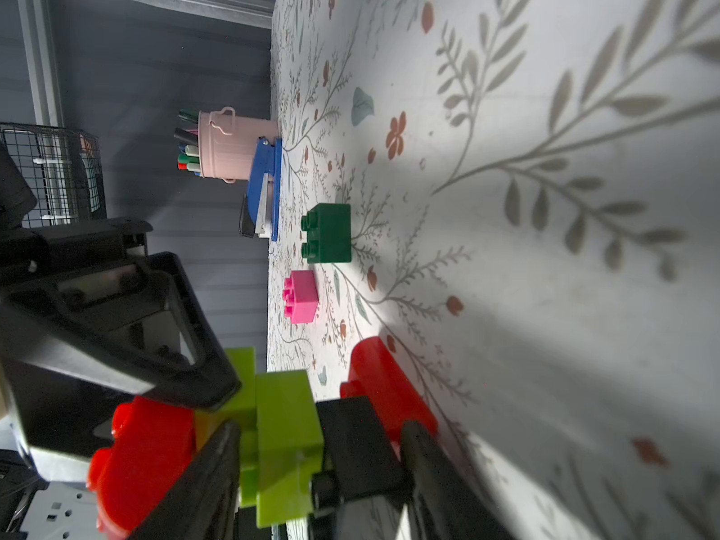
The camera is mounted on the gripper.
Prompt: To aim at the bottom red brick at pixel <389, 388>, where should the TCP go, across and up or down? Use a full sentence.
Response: Aiming the tool tip at the bottom red brick at pixel <389, 388> without moving forward requires 2.2 cm to the right and 0.3 cm up.

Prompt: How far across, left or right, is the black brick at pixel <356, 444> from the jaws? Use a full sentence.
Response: Seen from the wrist camera, the black brick at pixel <356, 444> is offset from the fingertips by 0.8 cm to the right.

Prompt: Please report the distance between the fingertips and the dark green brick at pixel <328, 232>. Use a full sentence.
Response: The distance from the fingertips to the dark green brick at pixel <328, 232> is 9.8 cm.

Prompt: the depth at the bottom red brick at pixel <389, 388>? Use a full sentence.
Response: The camera sees the bottom red brick at pixel <389, 388> at a depth of 10.8 cm.

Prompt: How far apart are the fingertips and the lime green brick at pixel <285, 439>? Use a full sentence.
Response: Distance from the claw tips to the lime green brick at pixel <285, 439> is estimated at 1.6 cm.

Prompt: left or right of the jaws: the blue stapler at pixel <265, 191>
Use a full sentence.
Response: For alignment with the blue stapler at pixel <265, 191>, the direction of travel is left.

